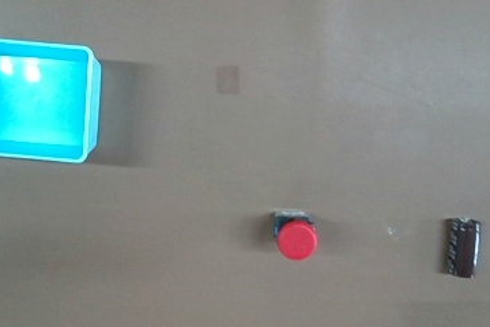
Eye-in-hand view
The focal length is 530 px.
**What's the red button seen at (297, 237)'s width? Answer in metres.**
Something like 0.038 m.

